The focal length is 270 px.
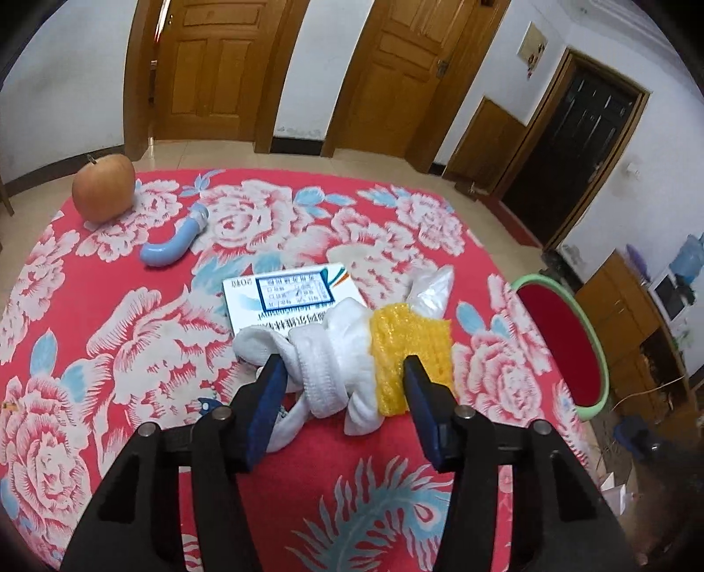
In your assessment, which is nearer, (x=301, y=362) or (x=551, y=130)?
(x=301, y=362)

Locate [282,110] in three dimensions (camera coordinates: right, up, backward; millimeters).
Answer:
(-403, 1104, -1349)

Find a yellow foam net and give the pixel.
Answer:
(409, 343)

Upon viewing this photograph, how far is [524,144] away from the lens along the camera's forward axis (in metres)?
1.97

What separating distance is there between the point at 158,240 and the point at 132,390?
0.429 feet

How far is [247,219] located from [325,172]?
1.49 metres

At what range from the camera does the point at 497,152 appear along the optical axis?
208.6 cm

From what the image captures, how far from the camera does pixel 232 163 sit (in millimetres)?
1351

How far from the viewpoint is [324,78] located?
1252mm

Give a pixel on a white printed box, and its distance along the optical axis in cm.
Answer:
(286, 299), 16.3 cm

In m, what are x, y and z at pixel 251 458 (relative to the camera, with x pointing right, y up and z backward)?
(-0.028, -0.048, -0.063)

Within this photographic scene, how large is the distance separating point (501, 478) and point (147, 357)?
9.97 inches

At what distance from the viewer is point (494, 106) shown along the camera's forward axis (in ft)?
5.41

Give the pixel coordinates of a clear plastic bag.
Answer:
(431, 286)

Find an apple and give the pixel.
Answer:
[104,189]

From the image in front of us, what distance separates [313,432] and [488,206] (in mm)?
2566

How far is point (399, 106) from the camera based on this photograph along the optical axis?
176.6 cm

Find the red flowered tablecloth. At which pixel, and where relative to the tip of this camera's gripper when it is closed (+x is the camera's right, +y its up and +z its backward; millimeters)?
(132, 352), offset (-134, -3, 5)

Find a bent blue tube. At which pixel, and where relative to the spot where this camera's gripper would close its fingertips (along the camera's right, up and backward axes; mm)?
(172,247), offset (-133, 68, -40)

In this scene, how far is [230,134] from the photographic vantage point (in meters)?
1.51

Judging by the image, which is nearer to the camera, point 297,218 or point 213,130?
point 297,218

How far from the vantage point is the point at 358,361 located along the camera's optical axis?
0.12 metres
